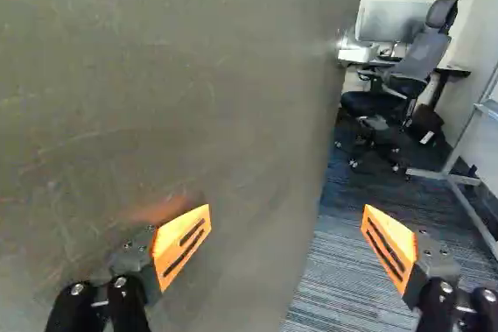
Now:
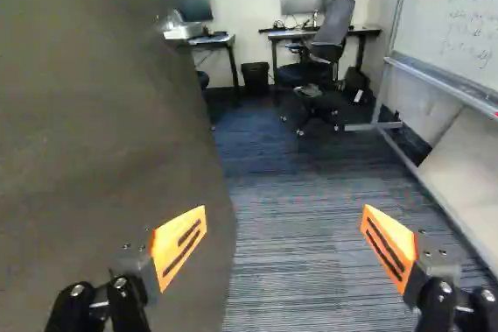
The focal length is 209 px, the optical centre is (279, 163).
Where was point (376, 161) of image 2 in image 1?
[441, 220]
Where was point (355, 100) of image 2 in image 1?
[422, 141]
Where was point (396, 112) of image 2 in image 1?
[472, 167]
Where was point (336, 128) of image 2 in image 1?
[396, 168]
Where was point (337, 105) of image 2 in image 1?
[400, 143]
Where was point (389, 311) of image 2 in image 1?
out of view
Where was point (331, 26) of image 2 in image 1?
[415, 60]
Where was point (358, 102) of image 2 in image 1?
[425, 145]
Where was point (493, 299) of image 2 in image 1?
on the gripper
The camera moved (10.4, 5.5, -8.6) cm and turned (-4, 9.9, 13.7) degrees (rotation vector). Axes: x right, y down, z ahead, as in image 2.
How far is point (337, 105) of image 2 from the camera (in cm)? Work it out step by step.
Match in image 1: (400, 143)
Lens distortion: small
Corrected for the turn = (400, 143) rotated by (4, -9.9, -13.7) degrees = (348, 108)
Parallax in x = 348 - 337 = 11 px
Pixels from centre = 348 - 279 = 69 px
Depth = (focal length * move right - pixels from centre * move ahead) / parallax = (209 * 10.4 - 69 * (-8.6)) / 11 = (2173.6 - (-593.4)) / 11 = 2767 / 11 = 251.5 cm
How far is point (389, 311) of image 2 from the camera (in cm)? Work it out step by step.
Match in image 1: out of view, so can't triangulate
Depth: about 86.1 cm
